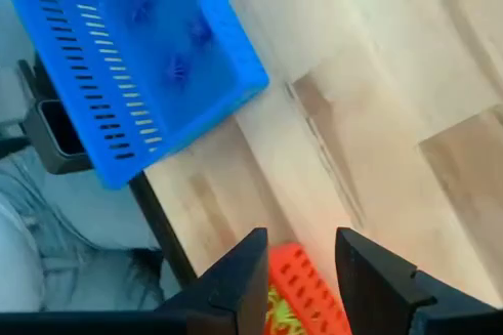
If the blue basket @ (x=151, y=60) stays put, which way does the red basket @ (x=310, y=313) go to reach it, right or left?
left
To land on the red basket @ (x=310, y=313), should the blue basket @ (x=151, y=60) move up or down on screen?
down
